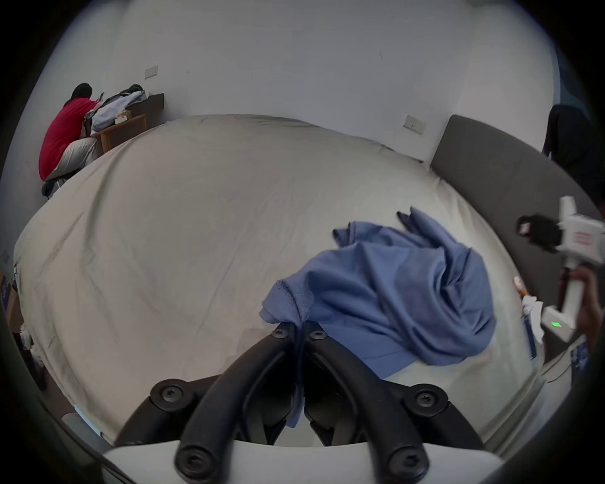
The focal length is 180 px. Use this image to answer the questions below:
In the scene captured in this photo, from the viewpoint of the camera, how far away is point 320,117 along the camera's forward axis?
1.04 meters

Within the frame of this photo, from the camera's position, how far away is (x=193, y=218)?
0.25 metres

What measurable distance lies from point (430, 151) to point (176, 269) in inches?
65.34

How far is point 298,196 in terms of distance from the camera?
340mm

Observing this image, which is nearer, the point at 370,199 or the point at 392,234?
the point at 392,234

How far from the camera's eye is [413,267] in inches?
8.14

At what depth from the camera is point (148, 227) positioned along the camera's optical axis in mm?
213

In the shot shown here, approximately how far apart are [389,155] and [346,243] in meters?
0.93

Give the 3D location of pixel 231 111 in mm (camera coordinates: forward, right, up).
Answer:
(1024, -528, 976)

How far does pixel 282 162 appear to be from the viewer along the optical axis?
0.45 metres

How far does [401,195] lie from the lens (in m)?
0.47

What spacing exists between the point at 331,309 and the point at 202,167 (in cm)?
42.0

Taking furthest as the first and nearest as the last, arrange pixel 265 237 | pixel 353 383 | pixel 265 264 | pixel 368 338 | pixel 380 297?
pixel 265 237 → pixel 265 264 → pixel 380 297 → pixel 368 338 → pixel 353 383

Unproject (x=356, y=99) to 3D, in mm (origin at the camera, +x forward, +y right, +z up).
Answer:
(925, 360, 969)

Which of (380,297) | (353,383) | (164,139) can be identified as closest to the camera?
(353,383)

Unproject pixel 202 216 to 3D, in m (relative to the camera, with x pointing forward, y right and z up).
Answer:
(0.253, -0.158, 0.042)

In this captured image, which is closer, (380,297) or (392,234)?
(380,297)

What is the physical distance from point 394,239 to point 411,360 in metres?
0.18

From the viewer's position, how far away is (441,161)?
968 mm

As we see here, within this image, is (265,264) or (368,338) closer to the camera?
(368,338)

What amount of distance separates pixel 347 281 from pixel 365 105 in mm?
1307

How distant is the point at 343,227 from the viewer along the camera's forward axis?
299 mm

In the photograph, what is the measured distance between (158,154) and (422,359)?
78.4 cm
